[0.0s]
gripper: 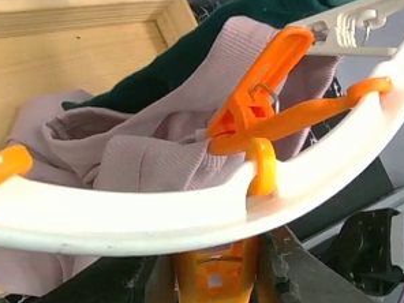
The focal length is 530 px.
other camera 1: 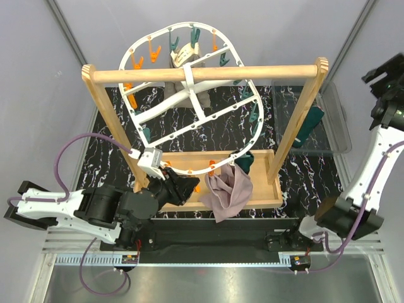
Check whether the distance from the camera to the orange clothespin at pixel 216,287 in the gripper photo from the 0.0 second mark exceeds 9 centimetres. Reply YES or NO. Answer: YES
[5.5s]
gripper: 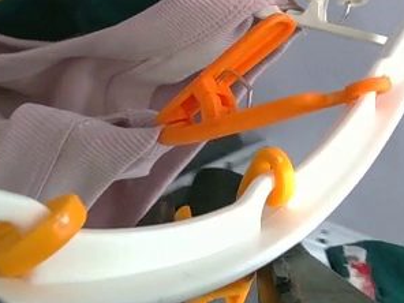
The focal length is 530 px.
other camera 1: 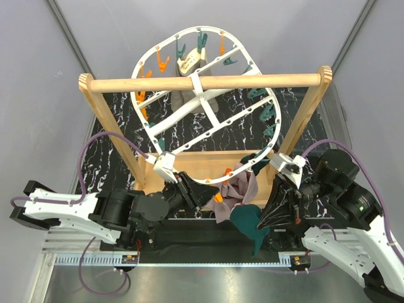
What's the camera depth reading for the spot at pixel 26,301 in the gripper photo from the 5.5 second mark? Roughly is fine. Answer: 7 centimetres
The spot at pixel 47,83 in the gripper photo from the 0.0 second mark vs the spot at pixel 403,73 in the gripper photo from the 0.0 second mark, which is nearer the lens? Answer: The spot at pixel 403,73 in the gripper photo from the 0.0 second mark
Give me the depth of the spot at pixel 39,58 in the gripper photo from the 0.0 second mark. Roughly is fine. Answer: 52 centimetres
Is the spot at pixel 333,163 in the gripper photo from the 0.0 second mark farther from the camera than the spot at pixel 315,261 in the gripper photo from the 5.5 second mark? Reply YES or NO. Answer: YES
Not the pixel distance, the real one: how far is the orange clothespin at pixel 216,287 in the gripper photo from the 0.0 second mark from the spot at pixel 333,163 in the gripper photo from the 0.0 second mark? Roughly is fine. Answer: 4 centimetres
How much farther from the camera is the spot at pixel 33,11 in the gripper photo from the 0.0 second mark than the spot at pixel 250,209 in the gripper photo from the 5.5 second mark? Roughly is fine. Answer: 38 centimetres
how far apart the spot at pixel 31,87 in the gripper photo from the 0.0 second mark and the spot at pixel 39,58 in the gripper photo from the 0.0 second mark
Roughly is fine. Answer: 3 centimetres
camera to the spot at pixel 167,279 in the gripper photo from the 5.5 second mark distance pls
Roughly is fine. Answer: 9 centimetres
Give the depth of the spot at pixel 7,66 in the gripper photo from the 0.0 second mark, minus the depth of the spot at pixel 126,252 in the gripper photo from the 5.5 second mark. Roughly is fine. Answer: 41 centimetres
